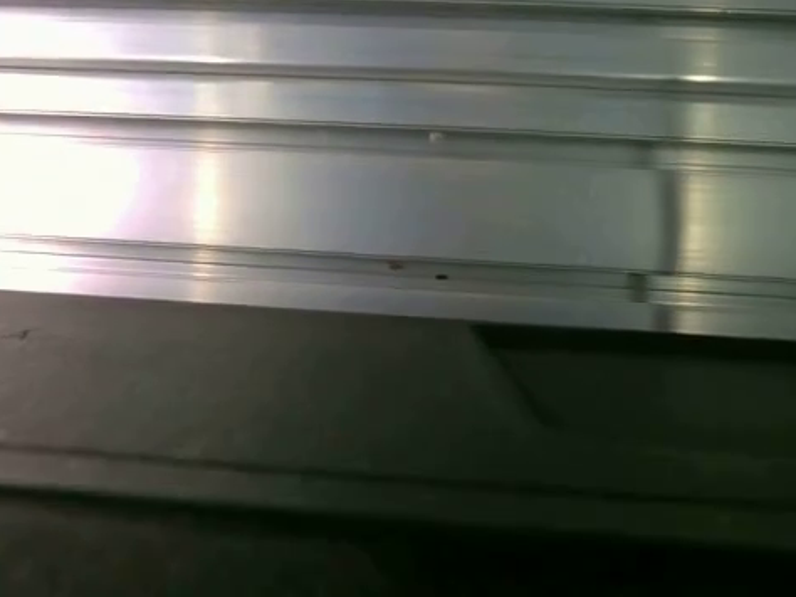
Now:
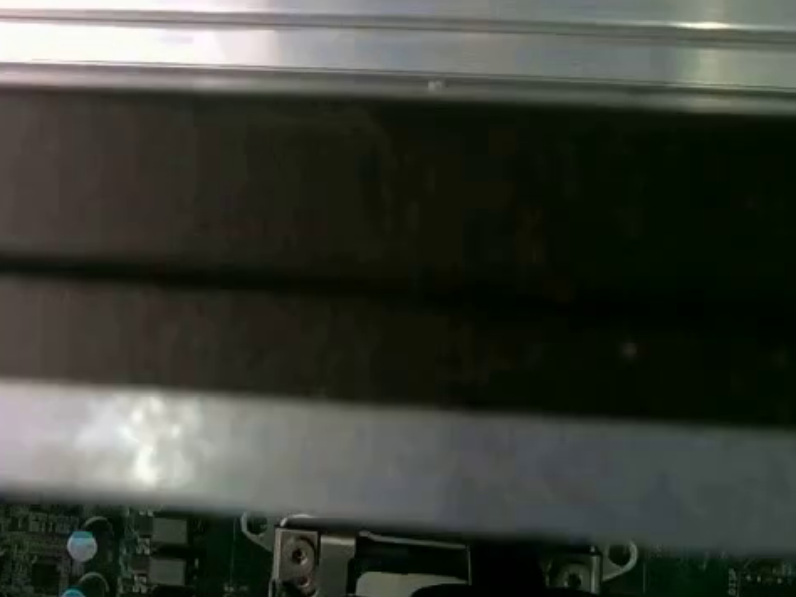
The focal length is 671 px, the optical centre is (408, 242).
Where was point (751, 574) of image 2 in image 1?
out of view
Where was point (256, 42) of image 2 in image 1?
[250, 94]
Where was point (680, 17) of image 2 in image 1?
[688, 70]
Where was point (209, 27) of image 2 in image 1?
[201, 78]
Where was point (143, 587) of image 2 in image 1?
out of view
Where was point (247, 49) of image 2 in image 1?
[241, 100]
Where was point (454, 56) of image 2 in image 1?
[453, 109]
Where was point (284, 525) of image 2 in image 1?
hidden
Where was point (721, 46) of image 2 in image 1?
[727, 100]
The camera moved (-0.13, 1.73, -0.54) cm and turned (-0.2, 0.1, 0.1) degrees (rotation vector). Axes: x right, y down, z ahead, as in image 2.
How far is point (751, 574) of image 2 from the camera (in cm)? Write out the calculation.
Same point in image 1: out of view, so can't triangulate
Depth ~ 16.7 cm
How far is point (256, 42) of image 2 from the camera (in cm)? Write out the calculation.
Same point in image 1: (250, 94)
Lens distortion: small
Corrected for the turn = (250, 94) rotated by (0.2, -0.1, -0.1) degrees = (248, 92)
Disparity in y = 92 - 42 = 50 px
Pixels from centre = 92 - 242 = -150 px
Depth = (focal length * move down - pixels from centre * move ahead) / disparity = (671 * 1.73 - (-150) * (-0.54)) / 50 = (1160.83 - 81) / 50 = 1079.83 / 50 = 21.6 cm
